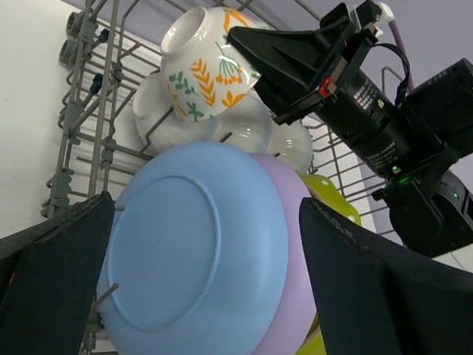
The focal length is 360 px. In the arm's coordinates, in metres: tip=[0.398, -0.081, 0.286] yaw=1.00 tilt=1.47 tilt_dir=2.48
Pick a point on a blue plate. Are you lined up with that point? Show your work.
Blue plate: pixel (196, 259)
Where the gripper would land if lowered straight down: (15, 297)
Error right in the picture ≈ 0.070 m
Error up in the picture ≈ 0.012 m
Picture right, in the arm's axes = (cos(yaw), sin(yaw)) = (cos(1.00), sin(1.00)) = (0.540, 0.841)
Picture up, in the arm's axes = (-sin(yaw), cos(yaw)) = (-0.841, 0.540)
Move = error right × picture right + error up × picture up = 0.070 × (0.540, 0.841) + 0.012 × (-0.841, 0.540) = (0.028, 0.065) m
Target = tip + move = (0.398, -0.081) + (0.028, 0.065) = (0.426, -0.016) m
Distance to move = √(0.028² + 0.065²) = 0.071 m
Lined up (within 0.02 m)? 0.071 ≥ 0.02, so no
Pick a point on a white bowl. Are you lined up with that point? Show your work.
White bowl: pixel (206, 74)
Where the gripper would land if lowered straight down: (15, 297)
Error right in the picture ≈ 0.048 m
Error up in the picture ≈ 0.155 m
Picture right, in the arm's axes = (cos(yaw), sin(yaw)) = (cos(1.00), sin(1.00)) = (0.540, 0.841)
Picture up, in the arm's axes = (-sin(yaw), cos(yaw)) = (-0.841, 0.540)
Move = error right × picture right + error up × picture up = 0.048 × (0.540, 0.841) + 0.155 × (-0.841, 0.540) = (-0.104, 0.124) m
Target = tip + move = (0.398, -0.081) + (-0.104, 0.124) = (0.294, 0.043) m
Distance to move = √((-0.104)² + 0.124²) = 0.162 m
Lined up (within 0.02 m)? 0.162 ≥ 0.02, so no
